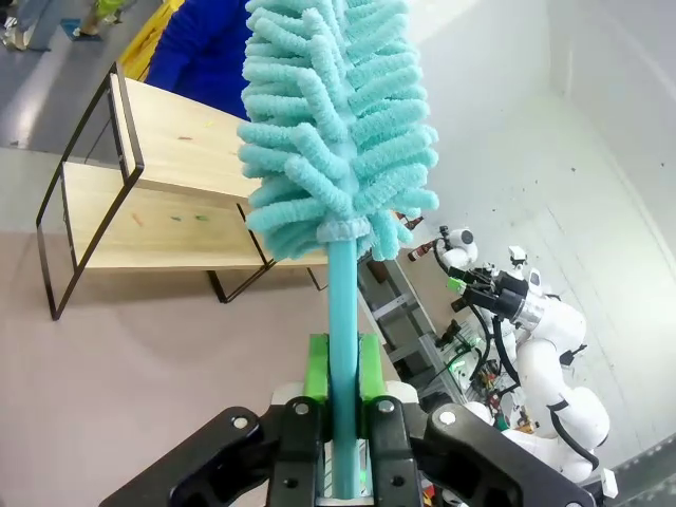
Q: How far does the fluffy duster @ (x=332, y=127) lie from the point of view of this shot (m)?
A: 0.109
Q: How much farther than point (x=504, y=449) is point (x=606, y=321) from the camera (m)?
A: 2.816
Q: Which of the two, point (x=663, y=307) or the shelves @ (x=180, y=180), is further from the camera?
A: point (x=663, y=307)
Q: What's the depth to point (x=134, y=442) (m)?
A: 0.507
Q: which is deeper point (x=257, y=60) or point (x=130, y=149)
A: point (x=130, y=149)
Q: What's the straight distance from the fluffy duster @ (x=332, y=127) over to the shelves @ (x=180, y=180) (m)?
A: 0.372
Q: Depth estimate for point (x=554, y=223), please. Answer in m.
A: 3.174
